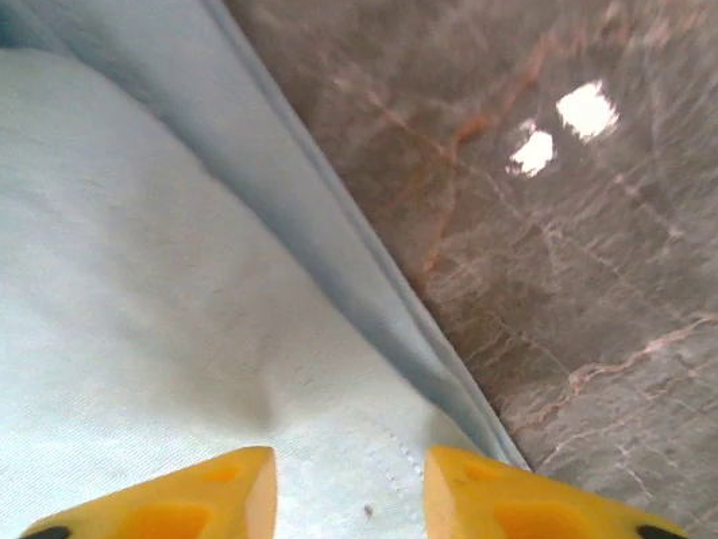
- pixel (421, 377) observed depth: 9.5 cm.
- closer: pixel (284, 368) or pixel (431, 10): Pixel (431, 10).
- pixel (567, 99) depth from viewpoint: 7.1 cm.
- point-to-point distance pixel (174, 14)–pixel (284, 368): 5.7 cm.
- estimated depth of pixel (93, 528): 6.3 cm.
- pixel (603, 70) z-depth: 6.9 cm.
